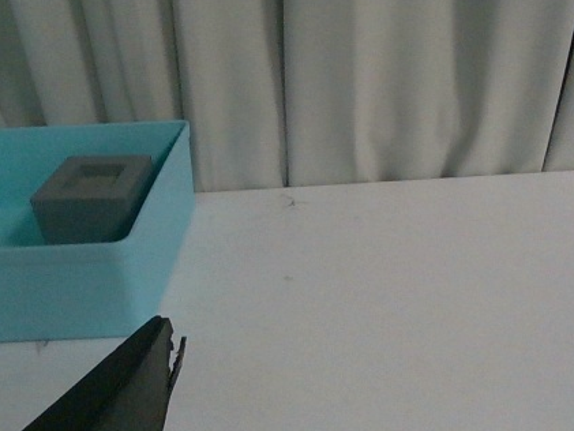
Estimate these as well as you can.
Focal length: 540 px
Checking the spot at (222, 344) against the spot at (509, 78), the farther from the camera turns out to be the spot at (509, 78).
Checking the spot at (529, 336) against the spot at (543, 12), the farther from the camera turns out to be the spot at (543, 12).
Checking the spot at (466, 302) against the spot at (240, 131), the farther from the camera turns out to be the spot at (240, 131).
